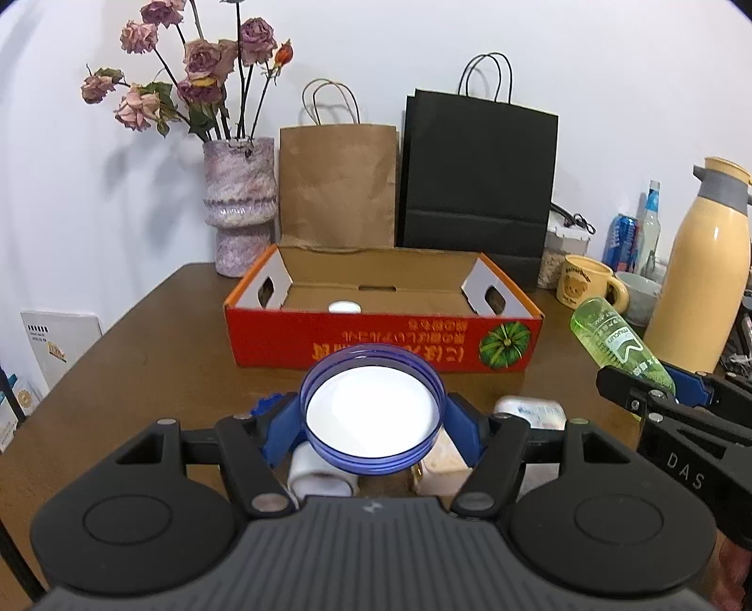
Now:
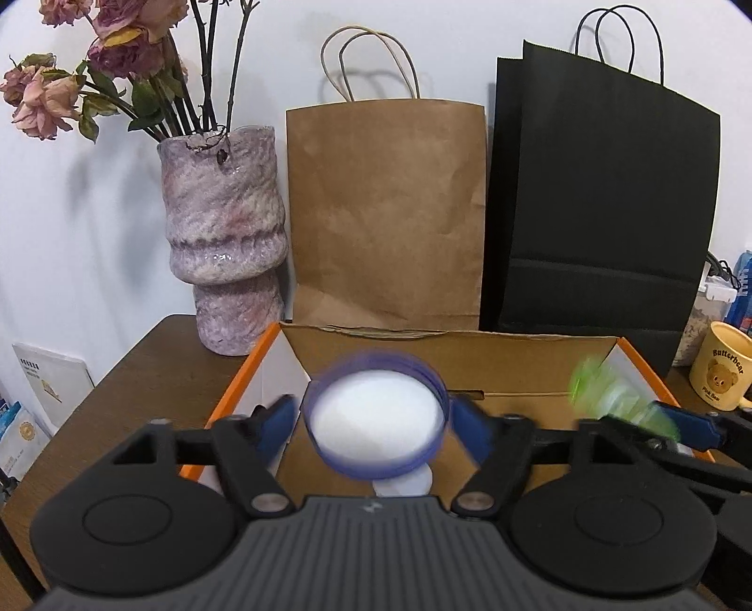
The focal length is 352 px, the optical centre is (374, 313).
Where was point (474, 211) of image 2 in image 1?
[388, 186]
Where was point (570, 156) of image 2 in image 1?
[440, 151]
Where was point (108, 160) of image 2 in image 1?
[145, 152]
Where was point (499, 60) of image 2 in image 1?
[408, 97]
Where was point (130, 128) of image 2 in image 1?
[189, 131]
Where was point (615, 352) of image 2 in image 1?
[478, 263]
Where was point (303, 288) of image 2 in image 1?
[285, 236]
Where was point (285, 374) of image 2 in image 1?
[280, 271]
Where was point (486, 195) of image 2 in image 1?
[396, 178]
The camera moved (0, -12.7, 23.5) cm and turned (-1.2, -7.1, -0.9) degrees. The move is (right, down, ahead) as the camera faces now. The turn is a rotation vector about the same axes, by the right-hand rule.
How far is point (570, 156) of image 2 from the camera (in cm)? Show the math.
Match in image 1: (440, 151)
Lens distortion: too large to triangulate
Depth by eye ≈ 24.6 cm
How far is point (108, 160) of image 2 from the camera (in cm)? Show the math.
Match in image 1: (145, 152)
Lens distortion: too large to triangulate
Depth by eye ≈ 38.1 cm
